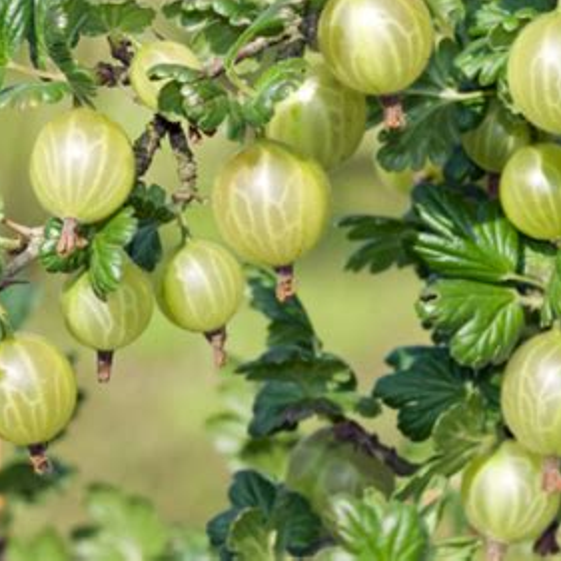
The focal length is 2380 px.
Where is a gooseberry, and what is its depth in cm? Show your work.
Pixel: (202, 290)
Edges: (190, 240), (218, 364)
Size in pixels = √((218 - 190)² + (364 - 240)²) = 127 px
Physical size ≈ 2.2 cm
Distance = focal length × physical size / size in pixels = 2380 × 2.2 / 127 = 41.2 cm
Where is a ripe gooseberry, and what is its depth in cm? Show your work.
Pixel: (272, 206)
Edges: (258, 142), (288, 296)
Size in pixels = √((288 - 258)² + (296 - 142)²) = 157 px
Physical size ≈ 2.7 cm
Distance = focal length × physical size / size in pixels = 2380 × 2.7 / 157 = 40.9 cm
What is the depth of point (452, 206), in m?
0.449
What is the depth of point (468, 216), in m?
0.447
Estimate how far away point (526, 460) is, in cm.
43.7
